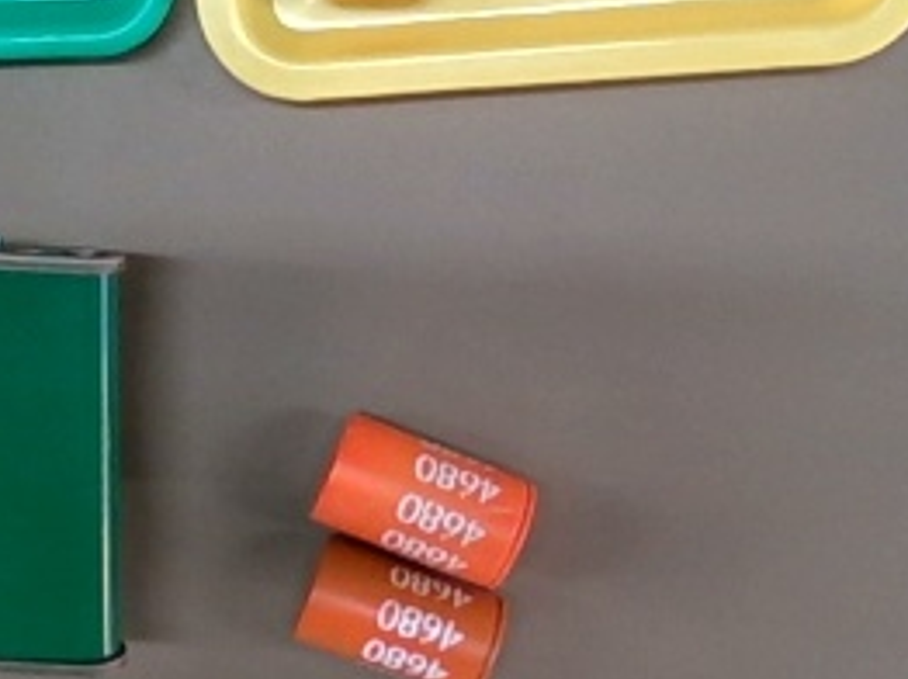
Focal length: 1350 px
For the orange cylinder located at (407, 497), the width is 4.5 centimetres.
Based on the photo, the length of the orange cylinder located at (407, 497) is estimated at 8.0 centimetres.
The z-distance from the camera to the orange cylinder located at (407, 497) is 52.1 centimetres.
